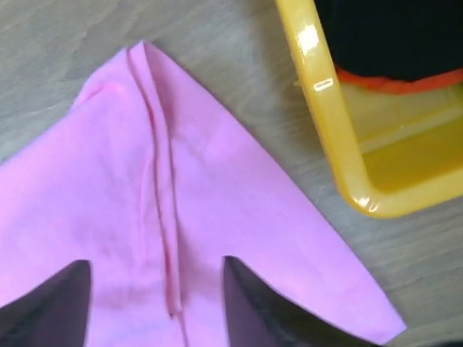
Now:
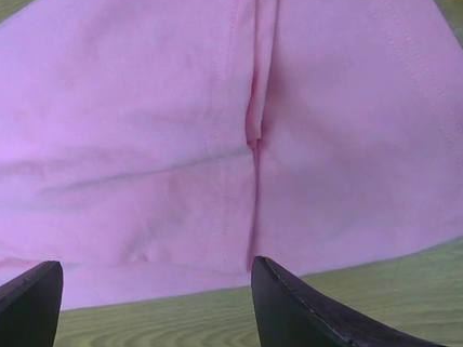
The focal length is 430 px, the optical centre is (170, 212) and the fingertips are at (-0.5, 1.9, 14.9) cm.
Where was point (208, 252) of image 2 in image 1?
out of view
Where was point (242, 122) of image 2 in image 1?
[163, 300]
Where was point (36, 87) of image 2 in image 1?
out of view
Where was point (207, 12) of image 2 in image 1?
[114, 207]
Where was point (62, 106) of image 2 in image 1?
out of view
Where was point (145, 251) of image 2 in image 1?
out of view
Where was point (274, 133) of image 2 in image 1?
[191, 300]
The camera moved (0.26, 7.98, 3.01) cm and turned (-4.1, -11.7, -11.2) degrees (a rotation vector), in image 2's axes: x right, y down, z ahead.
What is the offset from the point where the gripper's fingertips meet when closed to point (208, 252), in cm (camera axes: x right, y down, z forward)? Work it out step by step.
Same point in image 1: out of view, so can't triangulate
Estimated depth ≈ 25.8 cm
Right of the camera = (x - centre x) × depth / focal length = (208 - 170) × 25.8 / 430 = 2.3 cm
Down from the camera = (y - centre y) × depth / focal length = (252 - 212) × 25.8 / 430 = 2.4 cm
From the fingertips = (right, down, depth) - fingertips = (2.3, 2.4, 25.8) - (-0.5, 1.9, 14.9) = (2.8, 0.5, 10.9) cm
Between the fingers? no
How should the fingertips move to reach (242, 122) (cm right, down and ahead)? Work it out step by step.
Same point in image 1: (163, 300)
Lens distortion: small
With the camera's turn undone = (163, 300) rotated by (4.1, 11.7, 11.2) degrees = (237, 275)
Shift in y = 275 - 122 = 153 px
Pixels from centre = 275 - 212 = 63 px
Depth = (focal length × move down - pixels from centre × move ahead) / shift = (430 × 7.98 - 63 × 3.01) / 153 = (3431.4 - 189.63) / 153 = 3241.77 / 153 = 21.2 cm
Right of the camera = (x - centre x) × depth / focal length = (242 - 170) × 21.2 / 430 = 3.5 cm
Down from the camera = (y - centre y) × depth / focal length = (122 - 212) × 21.2 / 430 = -4.4 cm
From the fingertips = (right, down, depth) - fingertips = (3.5, -4.4, 21.2) - (-0.5, 1.9, 14.9) = (4.0, -6.3, 6.3) cm
Between the fingers? no
